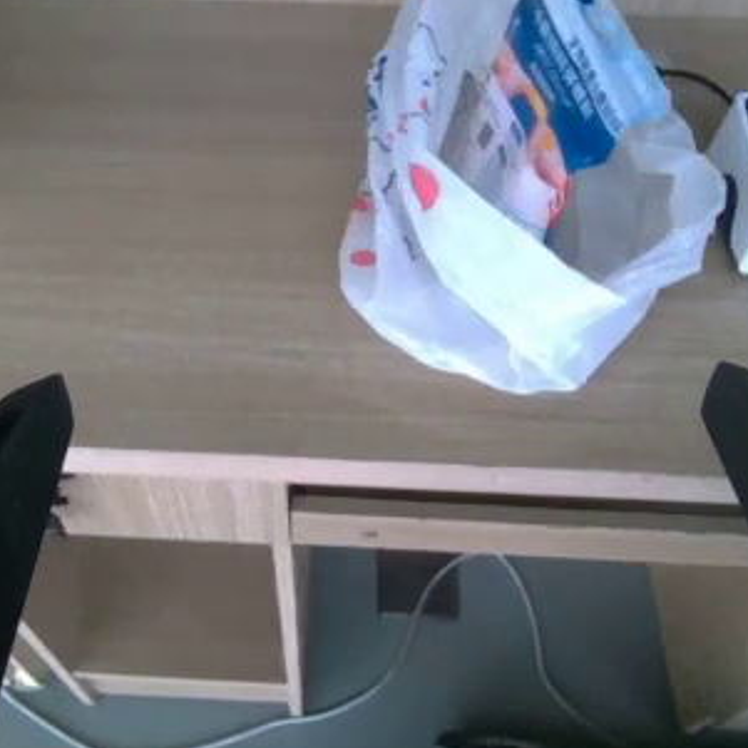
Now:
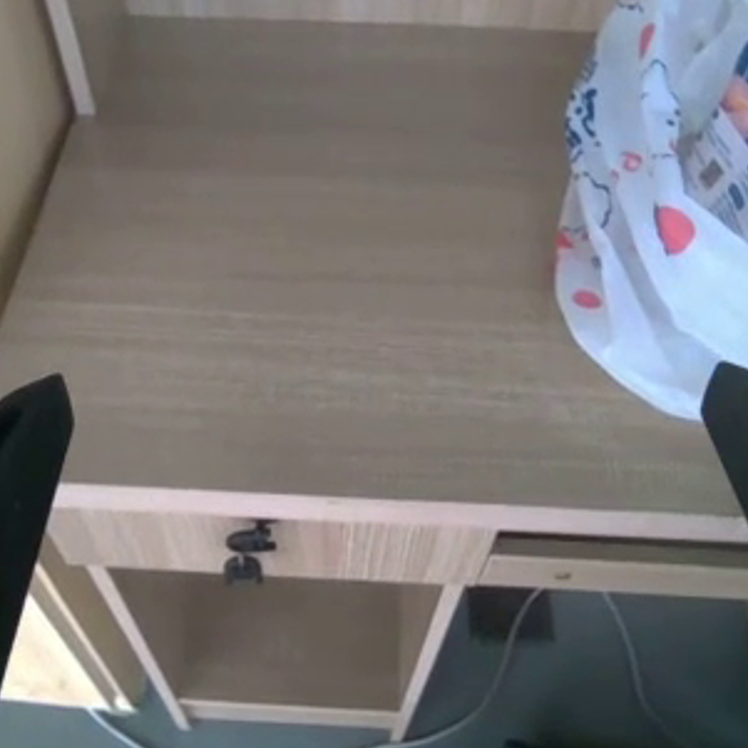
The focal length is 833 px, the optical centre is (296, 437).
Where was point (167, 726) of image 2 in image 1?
[71, 701]
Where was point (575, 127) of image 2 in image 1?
[372, 94]
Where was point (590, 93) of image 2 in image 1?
[382, 59]
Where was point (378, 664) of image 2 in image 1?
[264, 635]
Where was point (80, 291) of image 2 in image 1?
out of view
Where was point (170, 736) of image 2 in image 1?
[74, 711]
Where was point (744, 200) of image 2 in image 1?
[506, 158]
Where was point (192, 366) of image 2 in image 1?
out of view
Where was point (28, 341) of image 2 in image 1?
out of view
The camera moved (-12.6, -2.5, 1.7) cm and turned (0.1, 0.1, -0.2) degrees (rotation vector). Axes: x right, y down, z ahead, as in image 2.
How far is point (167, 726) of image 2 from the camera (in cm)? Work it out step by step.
Match in image 1: (71, 701)
Lens distortion: small
Without the rotation = (71, 701) rotated by (-0.1, -0.1, 0.2) degrees = (68, 702)
Disparity in x = 68 - 167 = -99 px
Pixels from centre = 68 - 296 = -228 px
Depth = (focal length * move right - pixels from centre * move ahead) / disparity = (833 * (-12.6) - (-228) * 1.7) / (-99) = (-10495.8 - (-387.6)) / (-99) = -10108.2 / (-99) = 102.1 cm
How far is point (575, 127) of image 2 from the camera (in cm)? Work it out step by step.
Match in image 1: (372, 94)
Lens distortion: small
Without the rotation = (372, 94) rotated by (-0.1, -0.1, 0.2) degrees = (372, 96)
Disparity in x = 372 - 575 = -203 px
Pixels from centre = 372 - 296 = 76 px
Depth = (focal length * move right - pixels from centre * move ahead) / disparity = (833 * (-12.6) - 76 * 1.7) / (-203) = (-10495.8 - 129.2) / (-203) = -10625 / (-203) = 52.3 cm
